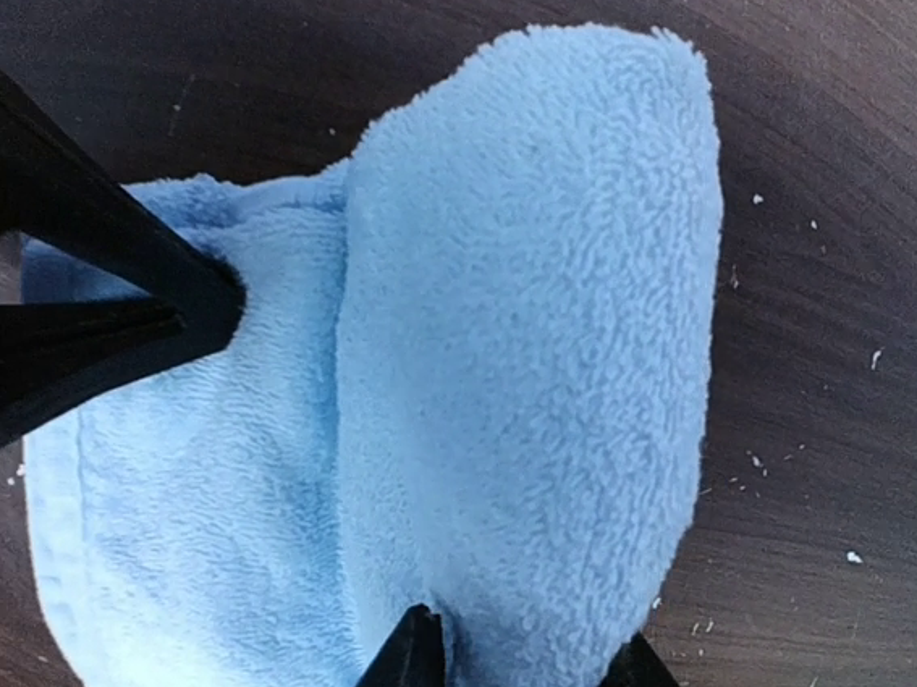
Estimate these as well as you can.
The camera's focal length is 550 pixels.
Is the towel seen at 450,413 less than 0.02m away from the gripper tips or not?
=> no
